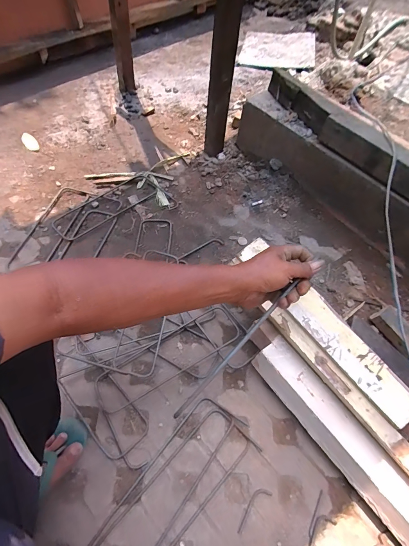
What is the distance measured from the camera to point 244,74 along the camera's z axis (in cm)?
140.5

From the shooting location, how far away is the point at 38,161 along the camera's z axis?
3.544 ft

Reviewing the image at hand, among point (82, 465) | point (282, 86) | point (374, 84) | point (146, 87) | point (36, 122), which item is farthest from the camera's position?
point (146, 87)

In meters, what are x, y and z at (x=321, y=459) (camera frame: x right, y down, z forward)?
(0.247, 0.391, 0.633)

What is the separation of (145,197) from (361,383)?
802 mm

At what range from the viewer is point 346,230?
0.96 metres

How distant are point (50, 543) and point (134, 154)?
1.09 meters

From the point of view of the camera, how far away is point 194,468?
608 millimetres

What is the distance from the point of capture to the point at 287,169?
1.02 metres

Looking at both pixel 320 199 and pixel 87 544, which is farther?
pixel 320 199

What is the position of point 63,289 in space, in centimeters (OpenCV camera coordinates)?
(-15.1, 1.8, 32.1)

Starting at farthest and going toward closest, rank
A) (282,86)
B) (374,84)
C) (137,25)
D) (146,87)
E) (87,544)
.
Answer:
(137,25) → (146,87) → (374,84) → (282,86) → (87,544)

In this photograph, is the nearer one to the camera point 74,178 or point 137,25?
point 74,178

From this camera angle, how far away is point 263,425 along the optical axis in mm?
664

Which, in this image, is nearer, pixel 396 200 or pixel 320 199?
pixel 396 200

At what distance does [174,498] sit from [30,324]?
1.607 ft

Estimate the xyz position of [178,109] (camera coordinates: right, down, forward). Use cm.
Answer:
(-10.9, -68.4, 126.2)

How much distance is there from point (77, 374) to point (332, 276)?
72.8 centimetres

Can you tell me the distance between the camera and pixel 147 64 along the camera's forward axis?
1437 millimetres

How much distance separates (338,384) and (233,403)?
0.750 feet

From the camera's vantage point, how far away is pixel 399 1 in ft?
5.08

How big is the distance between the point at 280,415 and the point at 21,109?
146.3 centimetres

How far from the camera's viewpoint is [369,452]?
0.57m
